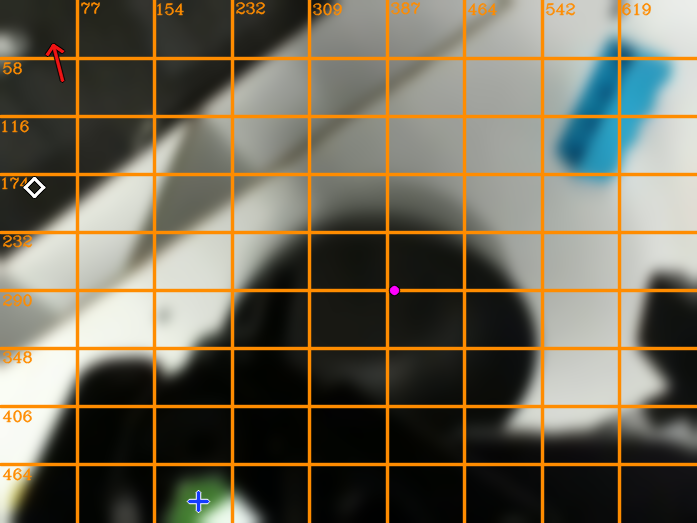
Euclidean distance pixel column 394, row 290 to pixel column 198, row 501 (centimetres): 21
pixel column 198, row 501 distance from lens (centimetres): 45
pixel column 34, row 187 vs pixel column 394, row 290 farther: pixel column 34, row 187
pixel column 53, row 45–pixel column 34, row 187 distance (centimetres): 29
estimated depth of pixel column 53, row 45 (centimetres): 109
